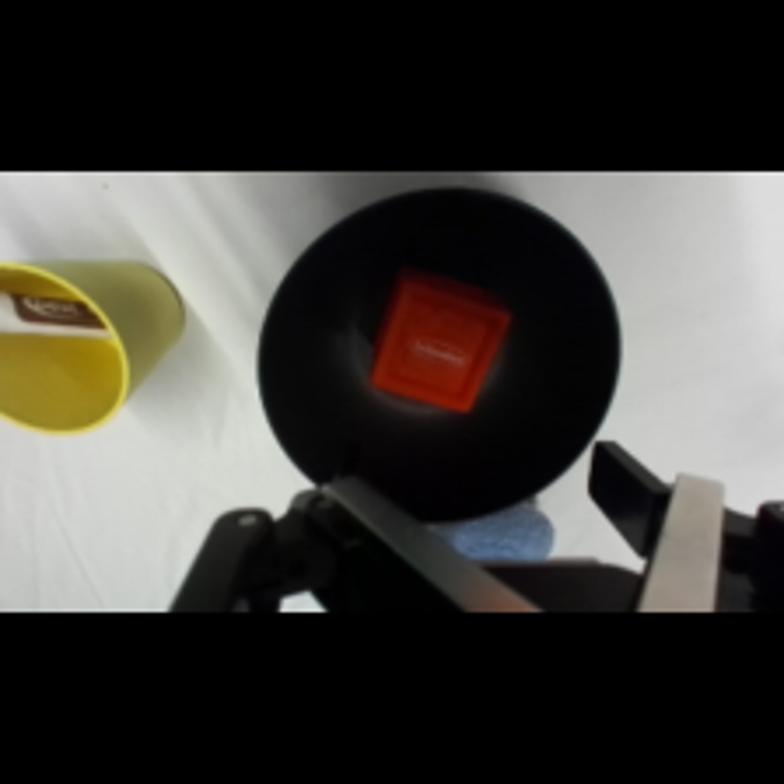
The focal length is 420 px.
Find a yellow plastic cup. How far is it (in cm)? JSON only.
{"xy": [47, 386], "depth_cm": 22.5}
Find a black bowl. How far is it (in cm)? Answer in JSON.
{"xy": [551, 386], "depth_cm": 24.3}
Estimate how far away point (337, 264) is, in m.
0.21
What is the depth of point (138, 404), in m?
0.28
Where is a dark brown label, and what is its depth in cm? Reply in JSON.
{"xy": [29, 309], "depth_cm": 21.0}
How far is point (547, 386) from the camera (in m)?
0.24
